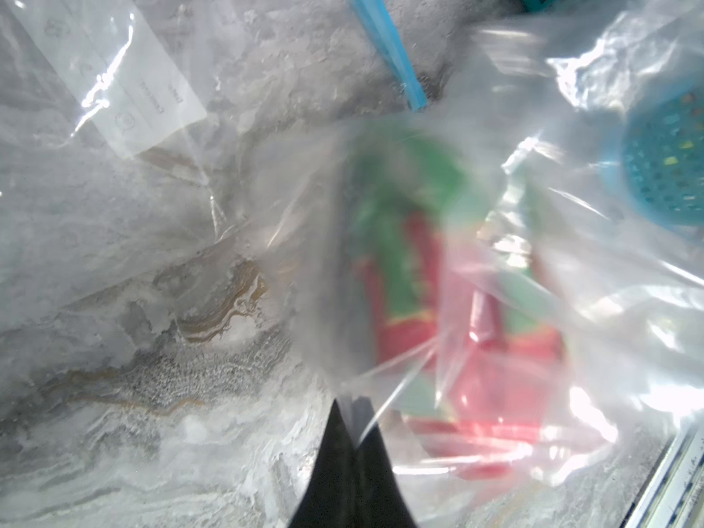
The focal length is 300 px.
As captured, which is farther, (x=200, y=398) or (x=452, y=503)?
(x=452, y=503)

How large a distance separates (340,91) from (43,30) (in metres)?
0.16

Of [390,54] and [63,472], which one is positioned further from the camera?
[390,54]

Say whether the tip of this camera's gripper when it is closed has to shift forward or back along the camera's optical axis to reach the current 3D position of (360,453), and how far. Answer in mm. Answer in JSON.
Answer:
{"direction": "back", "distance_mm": 24}

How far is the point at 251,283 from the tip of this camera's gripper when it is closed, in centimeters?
10.6

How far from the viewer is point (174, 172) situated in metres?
0.17

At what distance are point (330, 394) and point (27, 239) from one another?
17.5 centimetres

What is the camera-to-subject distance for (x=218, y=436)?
169 mm

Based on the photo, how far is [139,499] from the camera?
0.16m

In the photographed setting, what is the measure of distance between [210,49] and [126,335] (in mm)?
160

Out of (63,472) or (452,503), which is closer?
(63,472)

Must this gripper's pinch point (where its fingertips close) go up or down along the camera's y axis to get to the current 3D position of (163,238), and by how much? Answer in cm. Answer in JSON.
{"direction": "up", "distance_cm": 6.0}

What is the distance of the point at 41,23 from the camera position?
5.94 inches

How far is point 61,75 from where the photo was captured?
0.15 metres

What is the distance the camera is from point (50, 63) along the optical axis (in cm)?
15.2

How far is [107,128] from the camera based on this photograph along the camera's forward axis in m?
0.16

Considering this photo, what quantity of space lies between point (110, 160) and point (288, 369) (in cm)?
14.5

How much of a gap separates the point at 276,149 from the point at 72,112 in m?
0.10

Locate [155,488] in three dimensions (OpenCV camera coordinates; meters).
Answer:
(-0.101, 0.109, 0.161)

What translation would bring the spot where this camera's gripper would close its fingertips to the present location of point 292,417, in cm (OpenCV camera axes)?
(-3.7, 3.9, 8.3)

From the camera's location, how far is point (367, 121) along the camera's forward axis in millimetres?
201

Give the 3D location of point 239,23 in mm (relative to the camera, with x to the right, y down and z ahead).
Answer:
(-70, -141, 179)

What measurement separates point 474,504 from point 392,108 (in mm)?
270

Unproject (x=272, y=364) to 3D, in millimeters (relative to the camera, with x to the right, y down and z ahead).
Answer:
(-47, 55, 178)

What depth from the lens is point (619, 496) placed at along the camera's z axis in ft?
0.84
